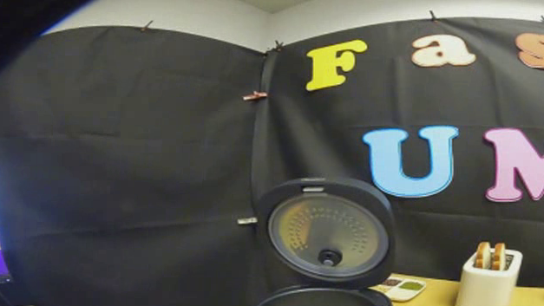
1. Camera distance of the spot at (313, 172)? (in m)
1.062
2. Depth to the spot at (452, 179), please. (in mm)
733
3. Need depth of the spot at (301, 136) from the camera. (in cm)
111.4
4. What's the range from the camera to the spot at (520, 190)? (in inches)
22.9
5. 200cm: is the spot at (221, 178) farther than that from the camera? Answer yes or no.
No.
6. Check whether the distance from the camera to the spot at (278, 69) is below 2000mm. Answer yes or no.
Yes.
